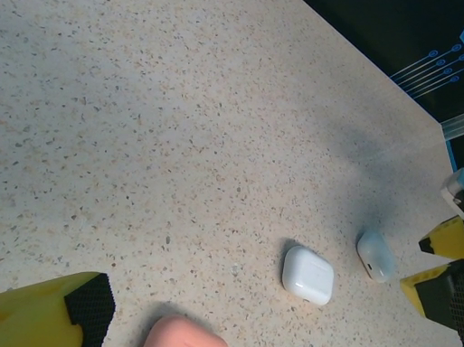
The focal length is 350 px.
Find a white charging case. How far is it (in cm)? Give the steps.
Position in the image: (307, 275)
Edge pixels: (299, 297), (317, 254)
Span in pixels = sqrt((317 - 299)^2 + (297 - 254)^2) = 47 px
True span: about 4.4 cm
Depth = focal length * true span / span in pixels = 350 * 4.4 / 47 = 32.8 cm
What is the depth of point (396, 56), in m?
0.703
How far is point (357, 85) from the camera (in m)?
0.588
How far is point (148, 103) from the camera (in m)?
0.280
